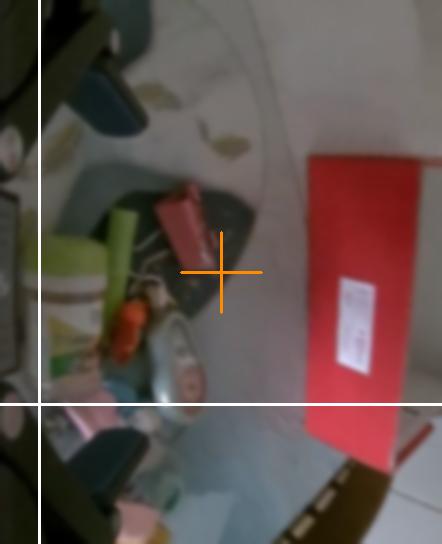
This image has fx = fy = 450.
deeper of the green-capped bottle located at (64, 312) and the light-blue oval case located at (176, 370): the light-blue oval case
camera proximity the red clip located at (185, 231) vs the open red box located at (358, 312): the red clip
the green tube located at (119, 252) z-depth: 25cm
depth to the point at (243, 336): 35cm
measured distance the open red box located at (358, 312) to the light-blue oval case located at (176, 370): 16cm
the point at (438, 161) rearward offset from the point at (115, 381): 6cm
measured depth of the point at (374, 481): 57cm
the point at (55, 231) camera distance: 24cm
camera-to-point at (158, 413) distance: 28cm
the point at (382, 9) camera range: 41cm
